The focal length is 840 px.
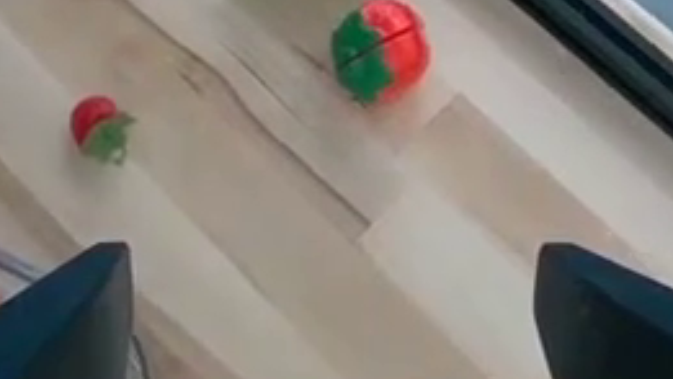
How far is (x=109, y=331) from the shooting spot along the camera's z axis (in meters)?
0.092

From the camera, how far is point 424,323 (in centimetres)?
37.4

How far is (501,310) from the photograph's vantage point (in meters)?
0.377

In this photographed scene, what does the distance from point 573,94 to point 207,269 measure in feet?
0.618

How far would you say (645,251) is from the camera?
1.266ft

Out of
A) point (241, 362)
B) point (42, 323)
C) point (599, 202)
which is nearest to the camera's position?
point (42, 323)

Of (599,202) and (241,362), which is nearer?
(241,362)

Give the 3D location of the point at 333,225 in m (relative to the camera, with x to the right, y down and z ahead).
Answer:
(-0.002, 0.016, 0.382)

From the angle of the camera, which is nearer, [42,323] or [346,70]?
[42,323]

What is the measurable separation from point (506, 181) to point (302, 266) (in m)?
0.100

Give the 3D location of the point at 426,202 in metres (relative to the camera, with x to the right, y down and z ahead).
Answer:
(0.040, 0.005, 0.386)

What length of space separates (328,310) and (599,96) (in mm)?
161

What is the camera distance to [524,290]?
1.245 feet

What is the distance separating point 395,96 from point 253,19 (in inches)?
3.24

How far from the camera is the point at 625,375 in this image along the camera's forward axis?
3.57 inches

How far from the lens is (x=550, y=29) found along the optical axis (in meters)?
0.406

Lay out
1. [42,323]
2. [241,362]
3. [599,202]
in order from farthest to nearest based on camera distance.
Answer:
[599,202] → [241,362] → [42,323]

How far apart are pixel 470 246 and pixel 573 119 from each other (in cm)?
7.8

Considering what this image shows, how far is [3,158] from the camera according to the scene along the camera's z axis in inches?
14.99

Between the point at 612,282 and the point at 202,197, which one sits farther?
the point at 202,197

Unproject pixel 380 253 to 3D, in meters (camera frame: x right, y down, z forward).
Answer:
(0.019, 0.028, 0.380)

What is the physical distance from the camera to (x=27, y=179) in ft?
1.244

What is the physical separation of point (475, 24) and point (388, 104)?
0.059 m
